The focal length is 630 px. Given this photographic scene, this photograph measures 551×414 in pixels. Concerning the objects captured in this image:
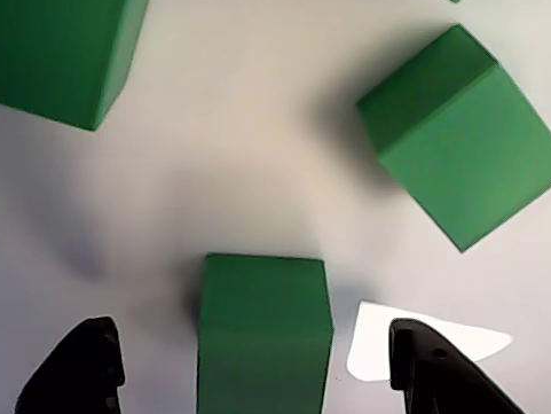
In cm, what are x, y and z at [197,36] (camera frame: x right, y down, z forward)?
(-1.3, -2.8, 10.0)

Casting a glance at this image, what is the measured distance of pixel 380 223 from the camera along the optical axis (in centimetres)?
11.4

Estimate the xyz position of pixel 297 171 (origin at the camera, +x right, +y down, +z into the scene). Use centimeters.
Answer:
(0.4, -0.6, 11.0)

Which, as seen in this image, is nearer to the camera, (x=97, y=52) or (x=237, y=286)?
(x=97, y=52)

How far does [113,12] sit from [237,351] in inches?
2.19

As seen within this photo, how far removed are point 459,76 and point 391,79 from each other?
0.057 feet

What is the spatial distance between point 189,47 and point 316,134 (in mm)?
26

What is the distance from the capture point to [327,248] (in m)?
0.117

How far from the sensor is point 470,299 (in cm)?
12.1

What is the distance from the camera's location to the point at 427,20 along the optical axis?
0.322ft

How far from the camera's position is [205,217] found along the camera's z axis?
0.114 meters

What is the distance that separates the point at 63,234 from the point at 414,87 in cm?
7.1

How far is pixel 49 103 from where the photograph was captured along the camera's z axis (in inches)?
3.26

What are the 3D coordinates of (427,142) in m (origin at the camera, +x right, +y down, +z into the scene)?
(0.021, -0.009, 0.087)

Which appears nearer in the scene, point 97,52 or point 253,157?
point 97,52

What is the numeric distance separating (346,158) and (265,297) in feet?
0.091

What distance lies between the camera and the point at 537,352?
12.6 cm

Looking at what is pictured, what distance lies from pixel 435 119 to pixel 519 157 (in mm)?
15

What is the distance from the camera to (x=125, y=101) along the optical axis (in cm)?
10.5

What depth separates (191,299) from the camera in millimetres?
123
